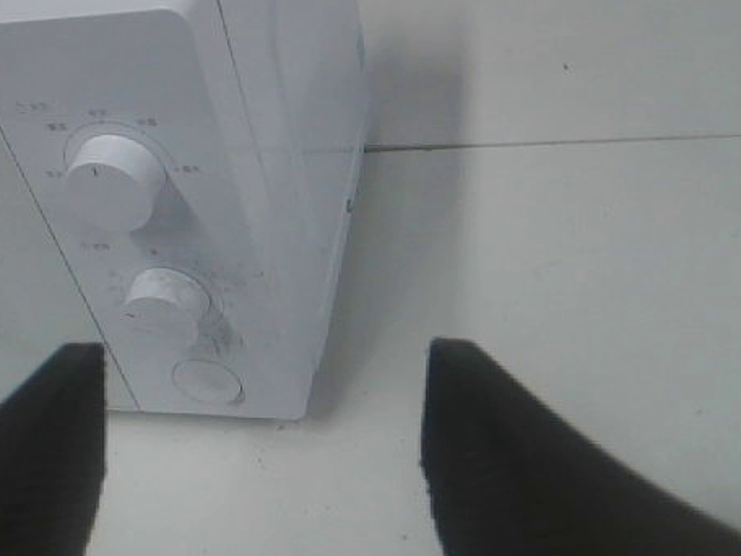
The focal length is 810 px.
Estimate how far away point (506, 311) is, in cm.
46.1
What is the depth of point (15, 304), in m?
0.399
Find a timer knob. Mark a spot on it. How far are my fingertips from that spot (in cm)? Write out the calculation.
Where the fingertips would meet: pixel (264, 399), depth ≈ 12.0 cm
Timer knob: pixel (112, 178), depth ≈ 30.5 cm
Forward = object depth − fingertip depth = 30.5 − 12.0 = 18.5 cm
Right of the fingertips ≈ -5.6 cm
Down from the fingertips ≈ -3.5 cm
Total distance = √(forward² + right² + down²) = √(18.5² + (-5.6)² + (-3.5)²) = 19.6 cm
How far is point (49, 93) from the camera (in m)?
0.304
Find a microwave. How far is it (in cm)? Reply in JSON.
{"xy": [56, 88], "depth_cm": 30.2}
